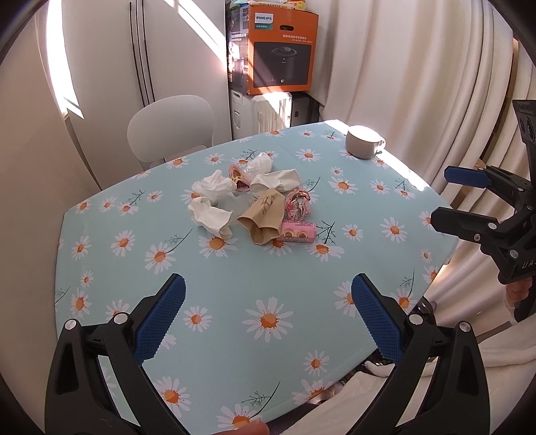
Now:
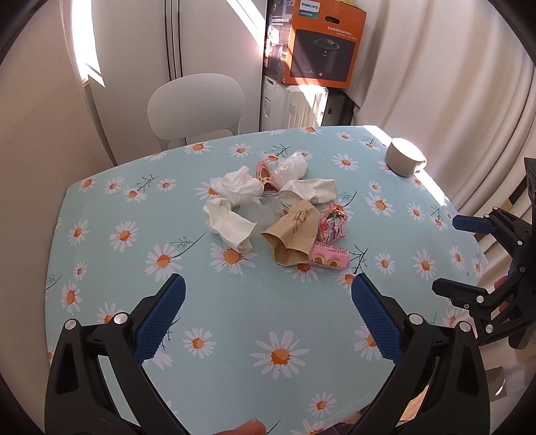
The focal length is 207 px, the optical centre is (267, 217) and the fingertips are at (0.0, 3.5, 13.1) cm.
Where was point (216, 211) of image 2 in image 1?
[198, 208]
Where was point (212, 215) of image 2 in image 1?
[196, 211]
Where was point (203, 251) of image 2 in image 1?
[192, 243]
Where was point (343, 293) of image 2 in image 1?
[317, 261]
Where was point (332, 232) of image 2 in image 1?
[298, 211]
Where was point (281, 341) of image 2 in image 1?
[268, 307]
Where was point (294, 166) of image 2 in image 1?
[260, 164]
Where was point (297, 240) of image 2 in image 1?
[268, 220]
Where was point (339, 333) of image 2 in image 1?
[318, 294]
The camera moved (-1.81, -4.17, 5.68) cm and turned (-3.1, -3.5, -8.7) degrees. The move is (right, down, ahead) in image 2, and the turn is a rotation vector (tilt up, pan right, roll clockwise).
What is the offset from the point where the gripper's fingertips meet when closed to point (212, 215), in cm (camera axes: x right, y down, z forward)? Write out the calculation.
In image 1: (196, 211)
Lens distortion: small
Corrected for the turn = (196, 211) rotated by (3.1, 3.5, 8.7) degrees = (212, 190)
Disparity in y = 190 − 215 = -25 px
Pixels from centre = 190 − 217 = -27 px
Depth = (focal length × move down − pixels from centre × move ahead) / disparity = (207 × (-4.17) − (-27) × 5.68) / (-25) = (-863.19 − (-153.36)) / (-25) = -709.83 / (-25) = 28.4 cm
Right of the camera ≈ -7.7 cm
Down from the camera ≈ -0.3 cm
Offset = (right, down, depth) − fingertips = (-7.7, -0.3, 28.4) − (0.0, 3.5, 13.1) = (-7.7, -3.8, 15.3) cm
Between the fingers? no
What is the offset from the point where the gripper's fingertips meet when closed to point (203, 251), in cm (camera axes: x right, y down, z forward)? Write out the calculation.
In image 1: (192, 243)
Lens distortion: small
Corrected for the turn = (192, 243) rotated by (3.1, 3.5, 8.7) degrees = (204, 221)
Disparity in y = 221 − 251 = -30 px
Pixels from centre = 221 − 217 = 4 px
Depth = (focal length × move down − pixels from centre × move ahead) / disparity = (207 × (-4.17) − 4 × 5.68) / (-30) = (-863.19 − 22.72) / (-30) = -885.91 / (-30) = 29.5 cm
Right of the camera ≈ -9.5 cm
Down from the camera ≈ 5.0 cm
Offset = (right, down, depth) − fingertips = (-9.5, 5.0, 29.5) − (0.0, 3.5, 13.1) = (-9.5, 1.5, 16.4) cm
Between the fingers? no
